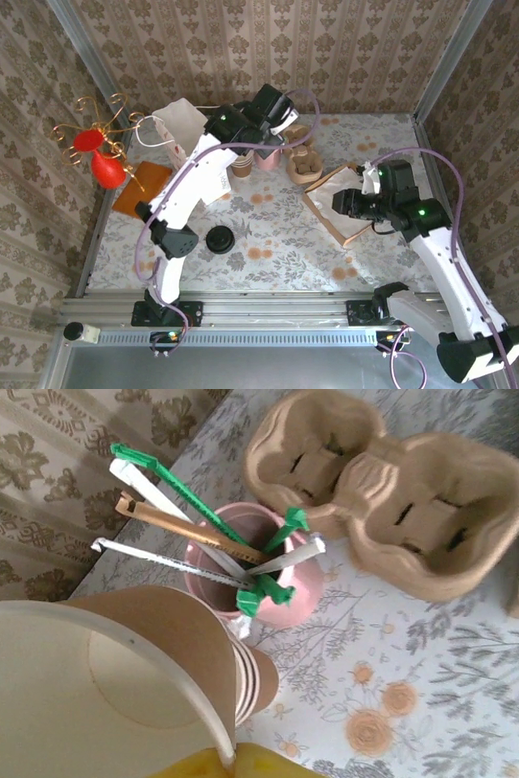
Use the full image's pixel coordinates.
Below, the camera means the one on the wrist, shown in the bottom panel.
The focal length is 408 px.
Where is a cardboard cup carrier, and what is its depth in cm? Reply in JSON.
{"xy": [390, 481], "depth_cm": 30.6}
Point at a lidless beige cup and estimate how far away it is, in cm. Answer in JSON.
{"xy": [45, 721], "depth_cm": 14.0}
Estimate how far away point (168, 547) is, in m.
0.514
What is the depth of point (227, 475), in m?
0.489
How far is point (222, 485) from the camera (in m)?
0.490
